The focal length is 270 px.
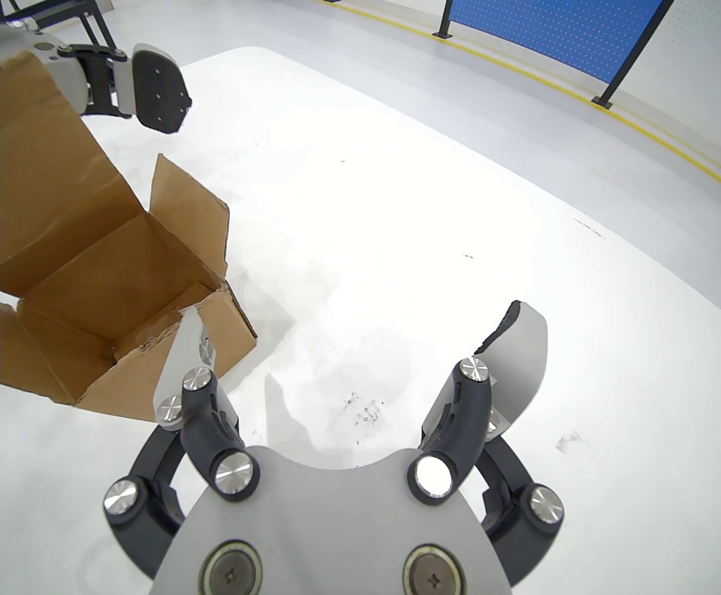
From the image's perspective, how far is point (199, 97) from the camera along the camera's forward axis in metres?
0.384

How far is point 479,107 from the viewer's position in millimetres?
1608

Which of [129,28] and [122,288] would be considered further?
[129,28]

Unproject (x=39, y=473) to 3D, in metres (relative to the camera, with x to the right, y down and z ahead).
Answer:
(-0.197, 0.113, 0.167)

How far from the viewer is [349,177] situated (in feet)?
0.982

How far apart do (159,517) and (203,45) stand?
297.3cm

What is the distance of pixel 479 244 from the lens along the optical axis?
10.10 inches

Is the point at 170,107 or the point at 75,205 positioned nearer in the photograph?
the point at 75,205

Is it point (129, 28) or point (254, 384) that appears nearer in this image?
point (254, 384)

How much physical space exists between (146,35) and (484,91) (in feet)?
9.288

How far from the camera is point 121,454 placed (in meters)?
0.174

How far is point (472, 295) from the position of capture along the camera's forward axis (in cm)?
23.0

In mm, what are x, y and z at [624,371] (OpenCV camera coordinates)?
(223, 56, 198)

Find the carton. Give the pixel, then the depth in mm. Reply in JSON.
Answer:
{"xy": [85, 266], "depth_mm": 156}

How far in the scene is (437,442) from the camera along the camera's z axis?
0.217 feet

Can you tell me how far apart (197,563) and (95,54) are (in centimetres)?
28.3

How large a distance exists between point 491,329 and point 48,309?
0.294 meters

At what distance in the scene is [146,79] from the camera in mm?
187
